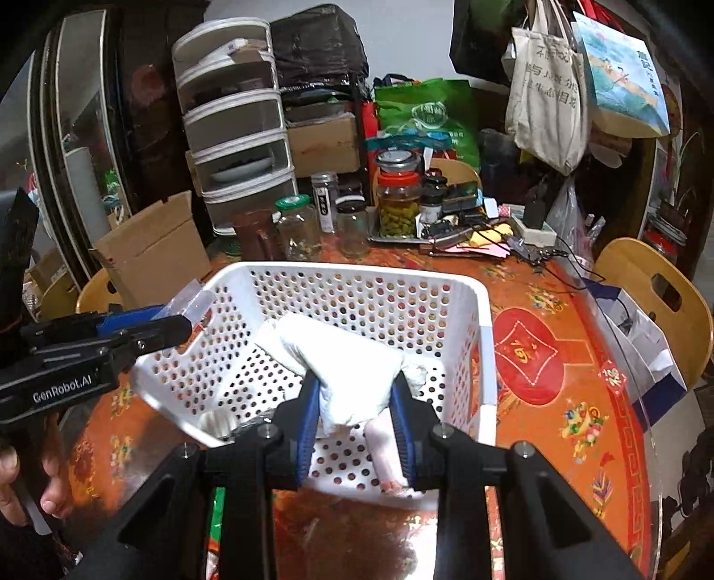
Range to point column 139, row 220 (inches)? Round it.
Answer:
15
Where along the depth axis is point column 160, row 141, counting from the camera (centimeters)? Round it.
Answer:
77
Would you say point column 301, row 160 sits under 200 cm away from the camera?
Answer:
yes
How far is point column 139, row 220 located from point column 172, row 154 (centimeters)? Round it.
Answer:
78
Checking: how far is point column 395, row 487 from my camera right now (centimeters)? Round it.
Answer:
20
